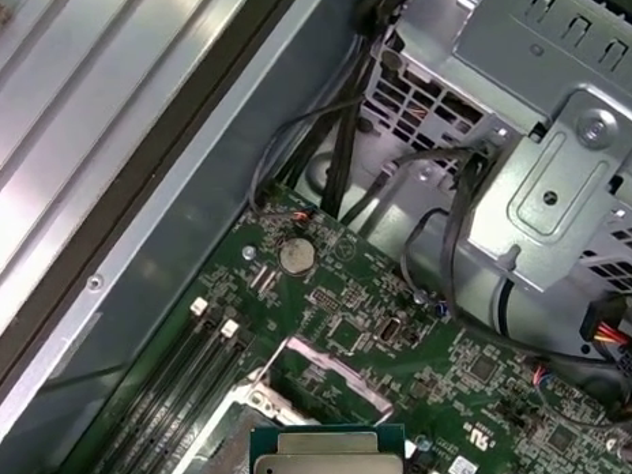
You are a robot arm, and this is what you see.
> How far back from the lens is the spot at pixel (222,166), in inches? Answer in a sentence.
Measured from the camera, the spot at pixel (222,166) is 8.8 inches away.
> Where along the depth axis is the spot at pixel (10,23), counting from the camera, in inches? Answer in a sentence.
From where the picture was taken, the spot at pixel (10,23) is about 13.6 inches away.
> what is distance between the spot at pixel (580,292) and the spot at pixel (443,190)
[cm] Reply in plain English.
Straight-line distance, the spot at pixel (580,292) to the spot at pixel (443,190): 10.3 centimeters.
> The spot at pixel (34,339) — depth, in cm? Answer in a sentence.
The estimated depth of the spot at pixel (34,339) from the camera is 15.2 centimeters.
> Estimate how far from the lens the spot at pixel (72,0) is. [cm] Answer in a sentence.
From the lens, the spot at pixel (72,0) is about 35.1 centimeters away.
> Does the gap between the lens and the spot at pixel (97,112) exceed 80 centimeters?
no
